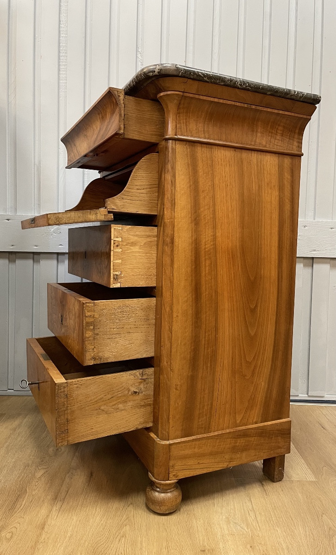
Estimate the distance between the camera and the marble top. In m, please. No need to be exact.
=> Approx. 1.7 meters
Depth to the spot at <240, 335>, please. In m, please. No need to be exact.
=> Approx. 1.9 meters
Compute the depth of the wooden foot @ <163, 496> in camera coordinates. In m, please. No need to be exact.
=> Approx. 1.8 meters
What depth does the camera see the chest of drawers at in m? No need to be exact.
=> Approx. 1.8 meters
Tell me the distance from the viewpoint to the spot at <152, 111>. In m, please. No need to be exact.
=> Approx. 1.8 meters
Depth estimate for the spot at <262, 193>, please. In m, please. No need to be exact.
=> Approx. 1.9 meters
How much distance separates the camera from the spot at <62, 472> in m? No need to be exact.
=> Approx. 2.0 meters
